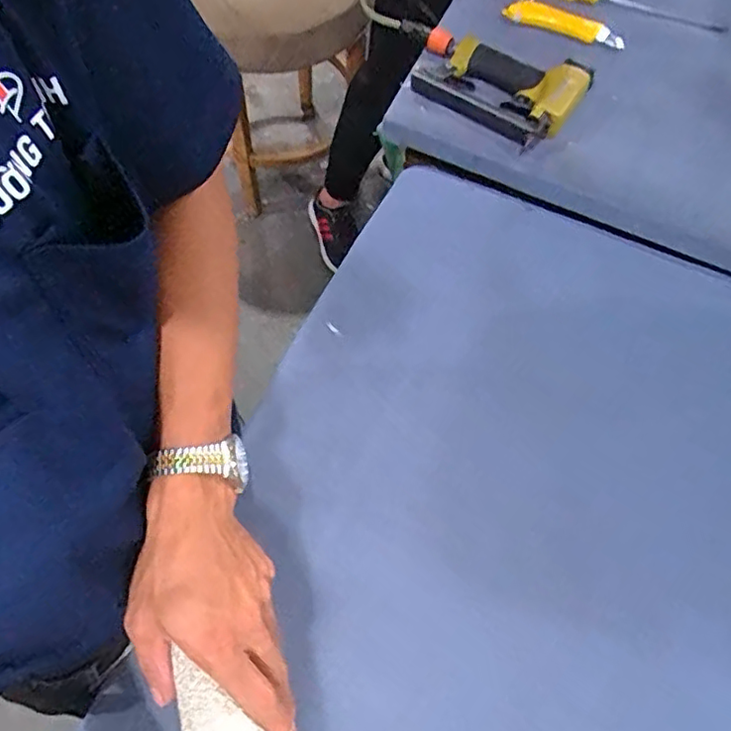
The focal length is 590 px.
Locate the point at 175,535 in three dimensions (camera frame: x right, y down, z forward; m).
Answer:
(-0.116, 0.104, 0.361)

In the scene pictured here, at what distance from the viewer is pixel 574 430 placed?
2.018 feet

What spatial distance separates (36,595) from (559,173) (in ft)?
2.306

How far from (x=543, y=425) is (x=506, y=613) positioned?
191mm

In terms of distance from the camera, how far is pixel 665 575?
1.839 feet

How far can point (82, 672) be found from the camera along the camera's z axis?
0.505m

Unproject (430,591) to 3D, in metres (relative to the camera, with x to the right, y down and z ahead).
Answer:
(0.062, 0.215, 0.560)

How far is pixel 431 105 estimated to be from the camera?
30.59 inches

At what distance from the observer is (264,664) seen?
37.2cm

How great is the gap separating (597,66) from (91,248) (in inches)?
30.98

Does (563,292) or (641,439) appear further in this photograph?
(563,292)

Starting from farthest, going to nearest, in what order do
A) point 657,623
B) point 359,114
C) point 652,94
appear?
1. point 359,114
2. point 652,94
3. point 657,623

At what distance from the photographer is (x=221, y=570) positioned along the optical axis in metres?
0.367

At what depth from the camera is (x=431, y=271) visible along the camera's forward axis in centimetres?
70.7

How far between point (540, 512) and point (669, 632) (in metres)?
0.153

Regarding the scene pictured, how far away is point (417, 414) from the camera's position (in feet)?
2.074

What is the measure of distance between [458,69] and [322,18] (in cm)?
67.4

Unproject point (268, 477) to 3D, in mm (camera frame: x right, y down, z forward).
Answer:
(-100, 116, 610)

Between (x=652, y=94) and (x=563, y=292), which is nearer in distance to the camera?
(x=563, y=292)

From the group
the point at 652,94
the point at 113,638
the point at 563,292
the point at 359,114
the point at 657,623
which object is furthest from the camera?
the point at 359,114

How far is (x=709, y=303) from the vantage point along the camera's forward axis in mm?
688

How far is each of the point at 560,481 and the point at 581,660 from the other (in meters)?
0.162

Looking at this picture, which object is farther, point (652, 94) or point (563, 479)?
point (652, 94)
